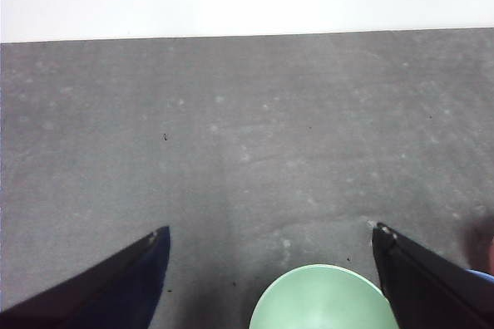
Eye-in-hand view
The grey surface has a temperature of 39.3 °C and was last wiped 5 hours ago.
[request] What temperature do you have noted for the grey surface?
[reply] 39.3 °C
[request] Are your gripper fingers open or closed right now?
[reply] Open
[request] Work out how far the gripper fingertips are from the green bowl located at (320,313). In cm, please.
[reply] 32
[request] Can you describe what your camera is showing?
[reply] Two dark gripper fingers reach over a speckled grey surface, with a pale green round dish partly in view at the bottom and bits of something blue and something reddish at the right edge.
